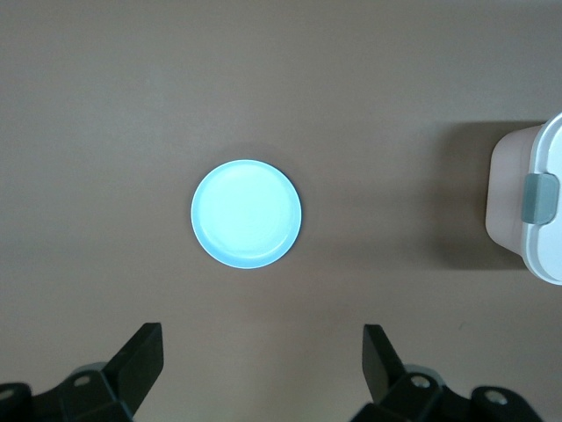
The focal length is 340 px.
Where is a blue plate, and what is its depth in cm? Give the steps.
Position in the image: (247, 214)
Edge pixels: (190, 214), (301, 214)
Size in the image = 301 - 190 = 111 px
True size: about 18.8 cm
Distance = focal length * true size / size in the image = 340 * 18.8 / 111 = 57.6 cm
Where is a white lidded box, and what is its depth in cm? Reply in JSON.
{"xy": [514, 198], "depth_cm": 48.9}
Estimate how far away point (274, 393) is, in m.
0.650
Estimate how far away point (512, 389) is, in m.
0.649
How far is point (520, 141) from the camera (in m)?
0.487
